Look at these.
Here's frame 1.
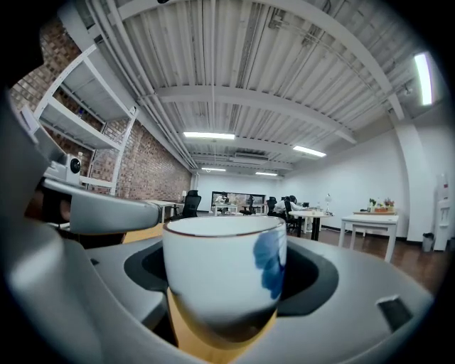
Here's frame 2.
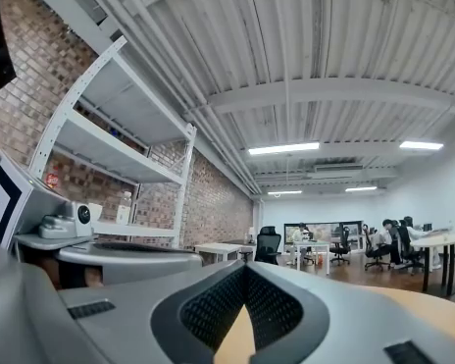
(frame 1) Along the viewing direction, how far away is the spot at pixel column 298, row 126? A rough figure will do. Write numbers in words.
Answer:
Two hundred twenty-five centimetres.
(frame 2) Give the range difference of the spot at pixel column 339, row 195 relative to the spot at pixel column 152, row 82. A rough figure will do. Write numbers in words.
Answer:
Two hundred thirty-eight centimetres.
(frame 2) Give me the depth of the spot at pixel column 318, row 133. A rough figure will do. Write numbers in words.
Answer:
Two hundred forty-four centimetres.
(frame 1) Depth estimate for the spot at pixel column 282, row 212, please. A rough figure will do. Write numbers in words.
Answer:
Three hundred two centimetres.
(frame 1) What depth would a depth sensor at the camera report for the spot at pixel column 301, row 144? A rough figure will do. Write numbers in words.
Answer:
Three hundred centimetres.
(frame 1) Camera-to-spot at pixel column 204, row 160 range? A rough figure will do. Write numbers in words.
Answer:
Four hundred forty-eight centimetres.
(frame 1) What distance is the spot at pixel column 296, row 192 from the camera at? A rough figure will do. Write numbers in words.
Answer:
Three hundred ninety-nine centimetres.
